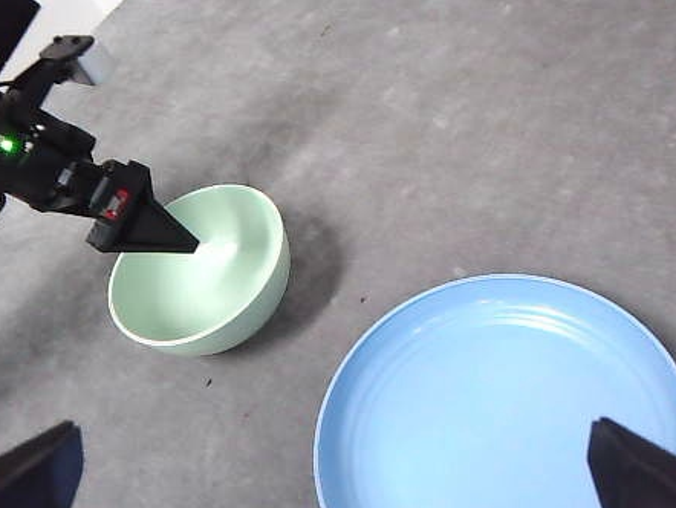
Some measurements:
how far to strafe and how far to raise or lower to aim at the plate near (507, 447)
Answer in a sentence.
The move is 3.7 inches to the right and 5.9 inches down.
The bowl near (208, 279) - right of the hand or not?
Nope
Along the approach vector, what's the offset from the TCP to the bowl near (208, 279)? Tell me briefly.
Looks like 15.2 inches.
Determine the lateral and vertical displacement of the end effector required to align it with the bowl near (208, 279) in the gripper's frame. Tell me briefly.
Shift 3.8 inches to the left and 4.8 inches down.
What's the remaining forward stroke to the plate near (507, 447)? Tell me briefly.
8.4 inches in the pointing direction.
